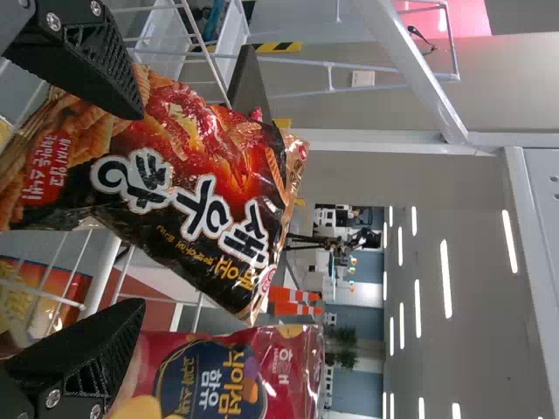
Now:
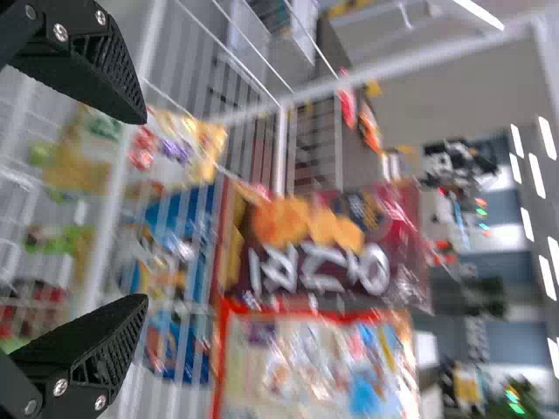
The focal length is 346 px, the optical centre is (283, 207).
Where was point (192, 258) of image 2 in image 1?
out of view
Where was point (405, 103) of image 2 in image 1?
[310, 158]
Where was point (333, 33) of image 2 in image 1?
[255, 67]
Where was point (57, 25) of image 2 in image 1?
on the gripper
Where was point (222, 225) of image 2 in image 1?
out of view
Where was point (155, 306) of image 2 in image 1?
out of view
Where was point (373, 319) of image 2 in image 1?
out of view
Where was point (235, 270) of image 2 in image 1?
out of view
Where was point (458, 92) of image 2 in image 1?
[360, 163]
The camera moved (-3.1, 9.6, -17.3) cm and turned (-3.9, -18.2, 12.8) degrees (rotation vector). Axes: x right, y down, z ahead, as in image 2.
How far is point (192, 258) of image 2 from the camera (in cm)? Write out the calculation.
Same point in image 1: out of view, so can't triangulate
Depth ≈ 46.5 cm
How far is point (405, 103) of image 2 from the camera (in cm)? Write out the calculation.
Same point in image 1: (310, 158)
Lens distortion: small
Corrected for the turn = (310, 158) rotated by (3.9, 18.2, -12.8) degrees = (412, 111)
Disparity in y = 111 − 103 = 8 px, too small to triangulate
Depth ≈ 191.9 cm
